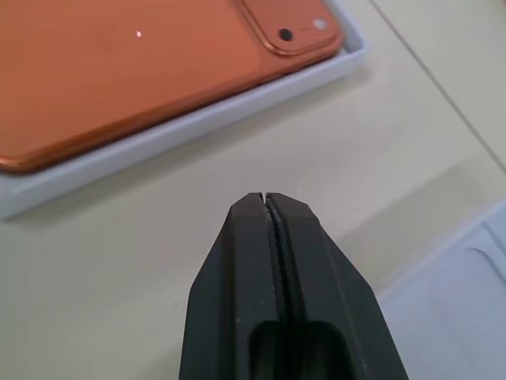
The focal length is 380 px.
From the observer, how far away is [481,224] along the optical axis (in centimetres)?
20.2

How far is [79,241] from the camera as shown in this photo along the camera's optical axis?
14.6 centimetres

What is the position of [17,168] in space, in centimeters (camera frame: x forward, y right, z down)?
(13.1, -8.4, -0.8)

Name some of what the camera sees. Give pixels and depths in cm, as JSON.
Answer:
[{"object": "lid", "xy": [483, 306], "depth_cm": 18.3}]

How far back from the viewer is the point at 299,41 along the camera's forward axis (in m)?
0.185

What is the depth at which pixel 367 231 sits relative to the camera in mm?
183

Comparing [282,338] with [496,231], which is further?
[496,231]

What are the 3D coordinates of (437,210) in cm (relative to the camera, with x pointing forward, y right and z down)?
(19.9, 9.3, 1.0)

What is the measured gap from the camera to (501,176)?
221 mm

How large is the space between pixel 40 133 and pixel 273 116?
10.6 cm

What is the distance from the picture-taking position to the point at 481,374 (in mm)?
170

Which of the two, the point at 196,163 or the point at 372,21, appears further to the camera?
the point at 372,21

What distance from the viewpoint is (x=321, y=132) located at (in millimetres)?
197

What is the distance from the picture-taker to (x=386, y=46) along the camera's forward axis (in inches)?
9.17

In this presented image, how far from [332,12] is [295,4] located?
3.3 centimetres

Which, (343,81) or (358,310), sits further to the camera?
(343,81)

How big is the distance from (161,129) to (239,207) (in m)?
0.085

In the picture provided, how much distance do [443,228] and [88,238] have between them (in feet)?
0.545
